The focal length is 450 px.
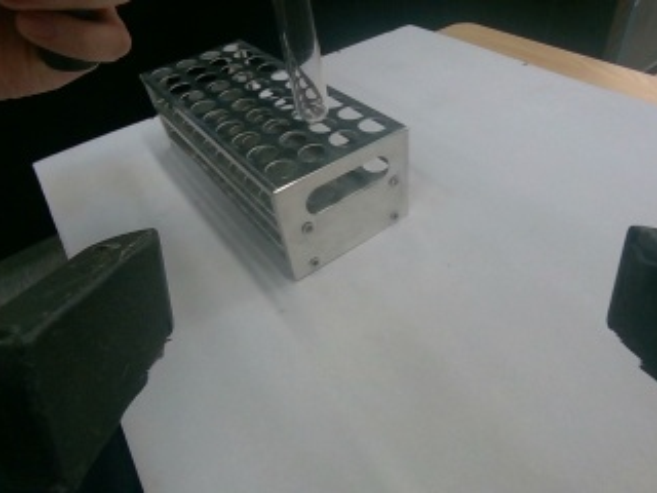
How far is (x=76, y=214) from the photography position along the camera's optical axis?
385mm

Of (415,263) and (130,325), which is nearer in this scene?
(130,325)

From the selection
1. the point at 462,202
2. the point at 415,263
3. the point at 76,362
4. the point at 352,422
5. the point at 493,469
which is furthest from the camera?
the point at 462,202

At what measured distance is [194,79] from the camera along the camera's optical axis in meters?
0.385

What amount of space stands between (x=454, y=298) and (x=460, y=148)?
0.169 meters

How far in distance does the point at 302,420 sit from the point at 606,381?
157mm

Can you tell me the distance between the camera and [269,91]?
0.344m

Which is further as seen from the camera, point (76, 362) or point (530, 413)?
point (530, 413)

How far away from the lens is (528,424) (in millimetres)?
209

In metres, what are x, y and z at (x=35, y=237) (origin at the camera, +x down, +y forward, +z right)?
(-0.025, 1.280, -0.808)

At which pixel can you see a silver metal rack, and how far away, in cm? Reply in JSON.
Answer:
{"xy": [280, 155], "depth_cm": 27.6}

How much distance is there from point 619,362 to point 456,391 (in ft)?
0.287

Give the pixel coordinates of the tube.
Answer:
(300, 56)

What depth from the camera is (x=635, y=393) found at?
0.692 ft

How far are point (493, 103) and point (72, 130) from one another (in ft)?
3.268

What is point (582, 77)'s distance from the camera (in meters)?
0.485

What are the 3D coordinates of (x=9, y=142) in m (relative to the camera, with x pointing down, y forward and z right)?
(-0.240, 1.074, -0.737)

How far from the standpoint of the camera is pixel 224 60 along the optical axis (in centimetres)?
41.0

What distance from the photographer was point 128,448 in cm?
23.3
